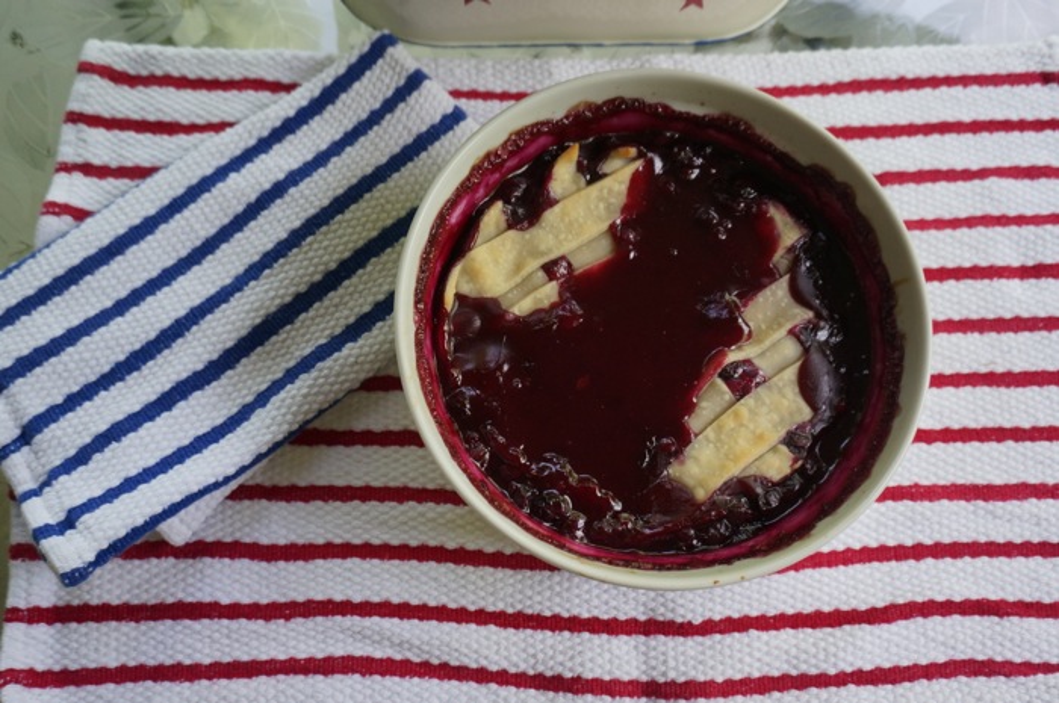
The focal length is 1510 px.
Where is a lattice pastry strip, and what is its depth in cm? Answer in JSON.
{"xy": [546, 238], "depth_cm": 57.1}
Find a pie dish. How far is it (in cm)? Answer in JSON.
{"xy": [660, 330], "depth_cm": 56.2}
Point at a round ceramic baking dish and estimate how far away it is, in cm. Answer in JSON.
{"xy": [776, 133], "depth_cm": 57.2}
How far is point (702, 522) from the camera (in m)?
0.56
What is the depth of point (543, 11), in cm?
62.3
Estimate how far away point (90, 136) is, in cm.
62.9
